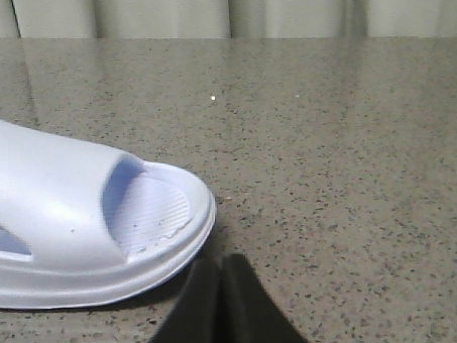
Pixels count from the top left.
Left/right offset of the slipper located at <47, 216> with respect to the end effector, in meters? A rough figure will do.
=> left by 0.07 m
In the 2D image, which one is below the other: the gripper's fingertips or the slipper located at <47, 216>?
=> the gripper's fingertips
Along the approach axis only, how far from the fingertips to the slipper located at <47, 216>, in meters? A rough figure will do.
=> about 0.08 m
